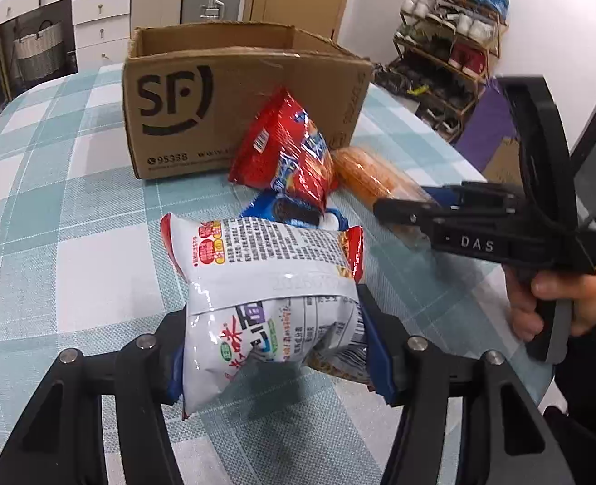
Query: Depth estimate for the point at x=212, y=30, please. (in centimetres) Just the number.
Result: 23.4
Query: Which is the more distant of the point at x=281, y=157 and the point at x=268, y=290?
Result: point at x=281, y=157
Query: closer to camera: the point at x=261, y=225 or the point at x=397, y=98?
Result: point at x=261, y=225
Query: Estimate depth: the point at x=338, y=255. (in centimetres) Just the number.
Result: 10.9
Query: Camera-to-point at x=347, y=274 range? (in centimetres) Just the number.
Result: 10.3
